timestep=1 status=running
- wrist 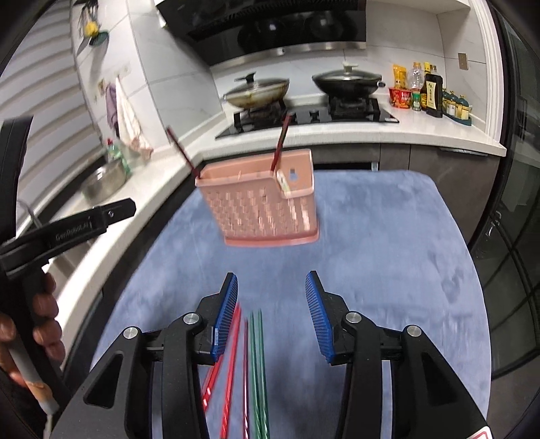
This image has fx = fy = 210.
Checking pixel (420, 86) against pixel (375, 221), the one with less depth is pixel (375, 221).
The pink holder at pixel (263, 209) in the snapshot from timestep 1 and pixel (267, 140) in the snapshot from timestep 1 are forty-five centimetres apart.
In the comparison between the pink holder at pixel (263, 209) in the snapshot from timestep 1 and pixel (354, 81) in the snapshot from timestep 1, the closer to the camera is the pink holder at pixel (263, 209) in the snapshot from timestep 1.
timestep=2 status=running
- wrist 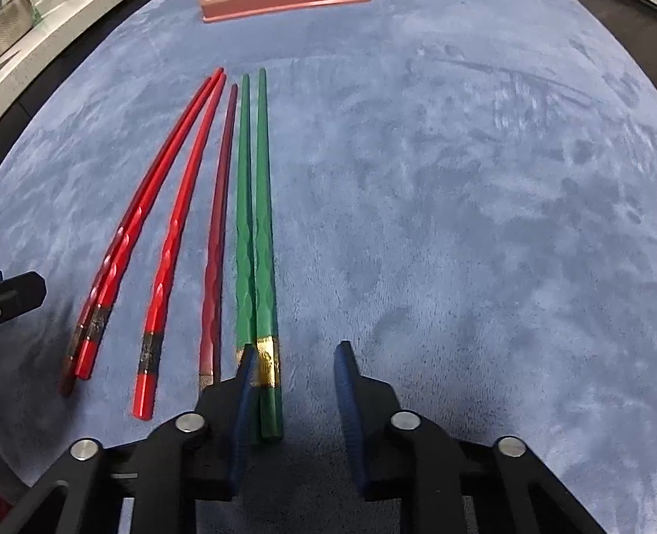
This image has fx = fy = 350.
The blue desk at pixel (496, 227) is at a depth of fifteen centimetres.
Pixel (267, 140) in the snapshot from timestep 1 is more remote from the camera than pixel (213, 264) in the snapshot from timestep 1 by thirty centimetres.
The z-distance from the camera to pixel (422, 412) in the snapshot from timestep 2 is twelve centimetres.
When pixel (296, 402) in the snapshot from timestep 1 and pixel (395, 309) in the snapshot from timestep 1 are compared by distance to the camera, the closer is pixel (296, 402) in the snapshot from timestep 1.
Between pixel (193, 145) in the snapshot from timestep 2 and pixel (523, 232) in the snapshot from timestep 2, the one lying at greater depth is pixel (193, 145) in the snapshot from timestep 2.
